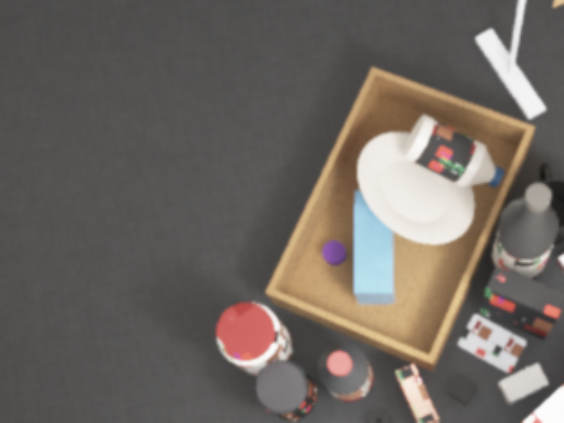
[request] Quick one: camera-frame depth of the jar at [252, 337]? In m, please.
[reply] Roughly 1.21m
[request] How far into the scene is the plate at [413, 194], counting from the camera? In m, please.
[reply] Roughly 1.31m
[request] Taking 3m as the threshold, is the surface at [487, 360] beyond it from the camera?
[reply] No
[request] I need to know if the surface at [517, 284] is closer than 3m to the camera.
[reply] Yes
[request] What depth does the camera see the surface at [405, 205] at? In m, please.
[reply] Roughly 1.30m
